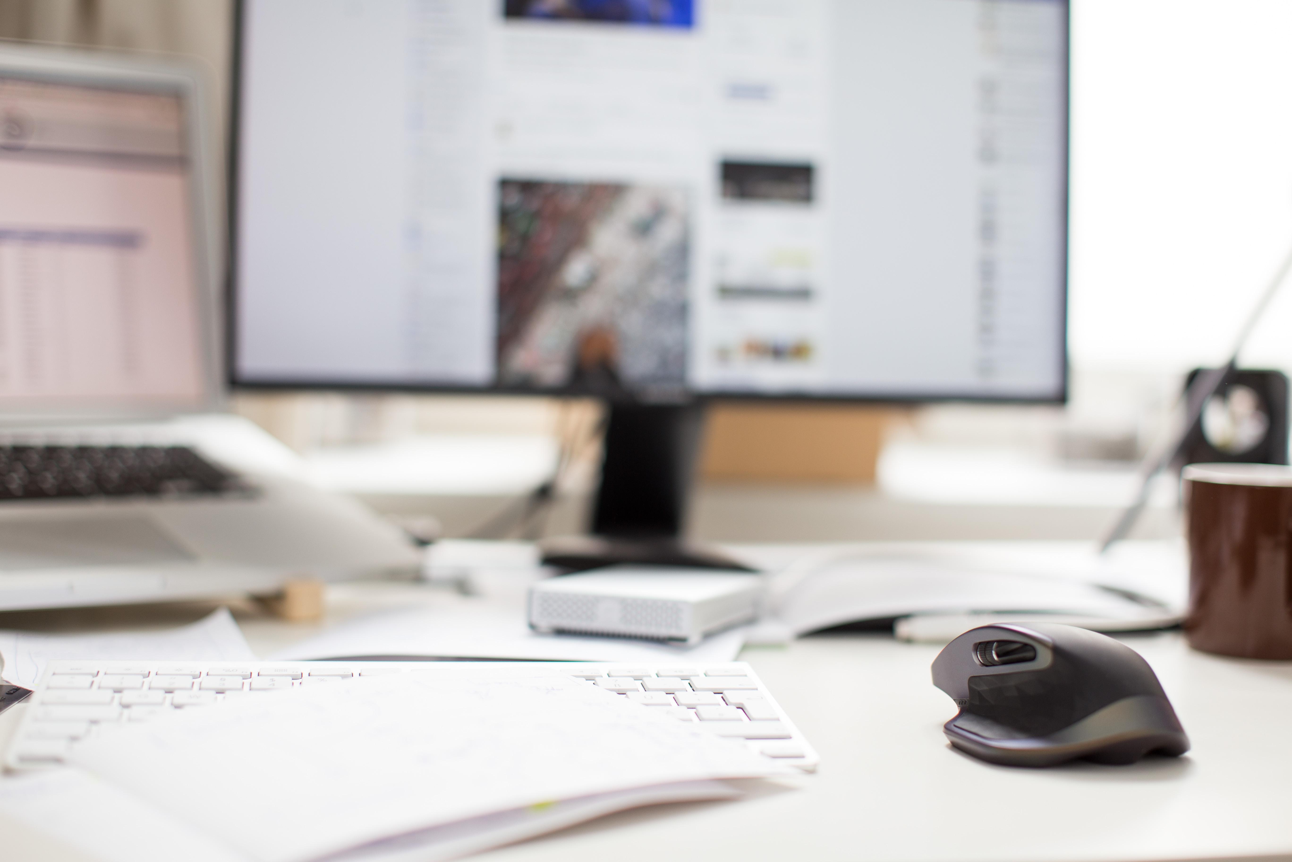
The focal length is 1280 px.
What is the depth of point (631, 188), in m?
0.792
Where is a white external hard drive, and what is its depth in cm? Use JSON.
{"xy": [646, 602], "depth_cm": 62.4}
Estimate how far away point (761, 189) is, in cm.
80.1
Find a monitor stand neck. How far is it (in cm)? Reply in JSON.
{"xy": [641, 493], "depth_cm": 85.4}
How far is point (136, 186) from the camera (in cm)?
76.6
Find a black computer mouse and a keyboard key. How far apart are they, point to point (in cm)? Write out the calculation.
Black computer mouse: at (1054, 698), depth: about 48.3 cm
Keyboard key: at (750, 729), depth: about 48.0 cm
Offset across the image: about 11.5 cm
Depth offset = 48.3 - 48.0 = 0.3 cm
Distance = sqrt(offset across the image^2 + depth offset^2) = sqrt(11.5^2 + 0.3^2) = 11.5 cm
